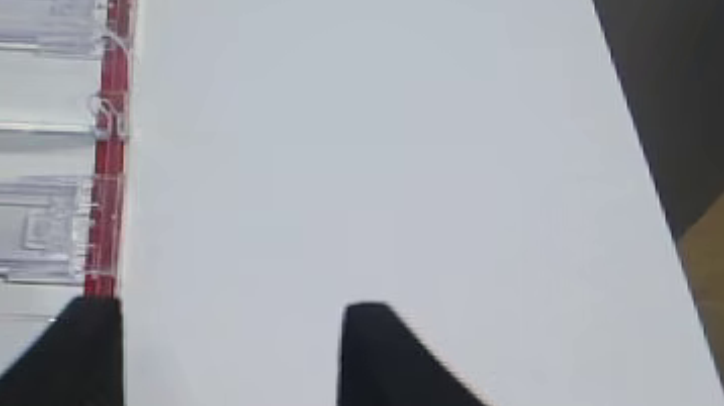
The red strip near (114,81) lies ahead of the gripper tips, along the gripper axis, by 25.5 cm.
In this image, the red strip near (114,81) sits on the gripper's left.
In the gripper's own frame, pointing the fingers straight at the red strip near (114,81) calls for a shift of 4.7 cm to the left and 4.7 cm down.
